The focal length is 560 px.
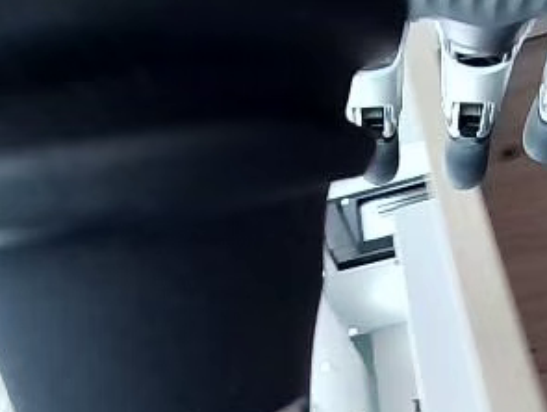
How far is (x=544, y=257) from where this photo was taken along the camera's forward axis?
0.30 meters

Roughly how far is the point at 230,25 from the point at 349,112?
0.09m

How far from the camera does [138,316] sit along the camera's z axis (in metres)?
0.06

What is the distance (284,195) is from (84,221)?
19 millimetres

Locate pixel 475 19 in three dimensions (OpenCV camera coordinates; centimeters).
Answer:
(3.2, -3.0, 9.2)

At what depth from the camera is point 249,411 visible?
0.235ft

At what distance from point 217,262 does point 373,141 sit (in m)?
0.02

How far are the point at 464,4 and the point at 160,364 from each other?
0.07 m

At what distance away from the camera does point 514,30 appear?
0.11 meters

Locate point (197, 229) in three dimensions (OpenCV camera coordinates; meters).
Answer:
(-0.008, 0.003, 0.060)

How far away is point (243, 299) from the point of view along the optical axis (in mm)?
65

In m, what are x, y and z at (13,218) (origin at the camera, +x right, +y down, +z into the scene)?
(-0.023, 0.002, 0.056)

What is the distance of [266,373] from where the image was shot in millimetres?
73

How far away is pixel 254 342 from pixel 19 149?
0.03m

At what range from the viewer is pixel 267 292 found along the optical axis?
0.220ft

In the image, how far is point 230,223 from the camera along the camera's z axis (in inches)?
2.41

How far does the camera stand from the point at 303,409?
8.1 cm

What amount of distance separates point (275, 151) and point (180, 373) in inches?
1.10
